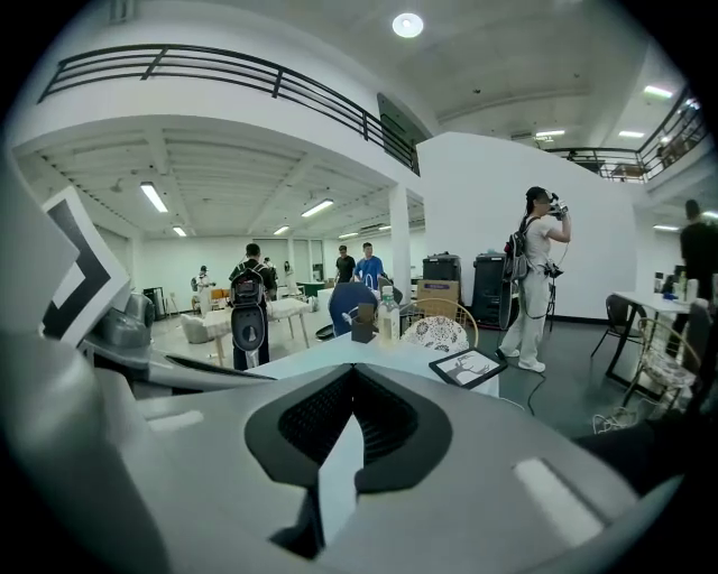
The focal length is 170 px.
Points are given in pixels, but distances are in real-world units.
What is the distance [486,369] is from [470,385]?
0.092 metres

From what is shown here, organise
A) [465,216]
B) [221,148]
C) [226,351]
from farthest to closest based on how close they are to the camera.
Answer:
1. [465,216]
2. [226,351]
3. [221,148]

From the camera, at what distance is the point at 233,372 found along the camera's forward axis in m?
0.110

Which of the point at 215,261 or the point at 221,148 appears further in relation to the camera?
the point at 215,261

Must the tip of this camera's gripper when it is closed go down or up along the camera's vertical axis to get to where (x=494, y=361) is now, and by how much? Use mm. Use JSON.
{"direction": "down", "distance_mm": 188}

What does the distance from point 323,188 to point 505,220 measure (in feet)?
10.820

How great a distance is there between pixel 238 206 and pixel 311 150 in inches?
111.90

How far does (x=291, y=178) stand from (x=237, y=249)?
3953 millimetres

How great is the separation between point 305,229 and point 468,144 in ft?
16.266

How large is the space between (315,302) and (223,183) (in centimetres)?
339.1

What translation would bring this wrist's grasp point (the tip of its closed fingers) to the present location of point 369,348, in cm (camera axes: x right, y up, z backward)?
(5.9, -20.6, -54.9)

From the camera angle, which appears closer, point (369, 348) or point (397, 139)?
point (369, 348)

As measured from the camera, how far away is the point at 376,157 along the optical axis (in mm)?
2179

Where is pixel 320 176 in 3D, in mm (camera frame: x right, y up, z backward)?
(-630, 1865, -2641)

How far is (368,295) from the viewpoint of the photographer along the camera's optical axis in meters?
1.456

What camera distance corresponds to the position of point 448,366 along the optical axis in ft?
1.501

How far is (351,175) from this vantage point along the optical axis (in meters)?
2.701

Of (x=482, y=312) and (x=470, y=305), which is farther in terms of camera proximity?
(x=470, y=305)

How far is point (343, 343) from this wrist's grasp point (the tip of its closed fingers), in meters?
0.632

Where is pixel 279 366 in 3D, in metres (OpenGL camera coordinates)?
(-0.270, -0.291, -0.535)

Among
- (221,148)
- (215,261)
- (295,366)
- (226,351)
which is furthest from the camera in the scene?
(215,261)

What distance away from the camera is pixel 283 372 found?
499mm

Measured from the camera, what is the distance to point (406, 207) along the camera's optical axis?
8.837ft

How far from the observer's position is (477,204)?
7.733ft

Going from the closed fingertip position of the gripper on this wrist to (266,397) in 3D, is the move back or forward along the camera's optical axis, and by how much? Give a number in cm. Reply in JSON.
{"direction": "back", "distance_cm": 4.4}

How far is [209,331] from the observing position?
150.3 centimetres

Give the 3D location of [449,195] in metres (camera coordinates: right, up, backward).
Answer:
(1.700, 1.617, -2.691)
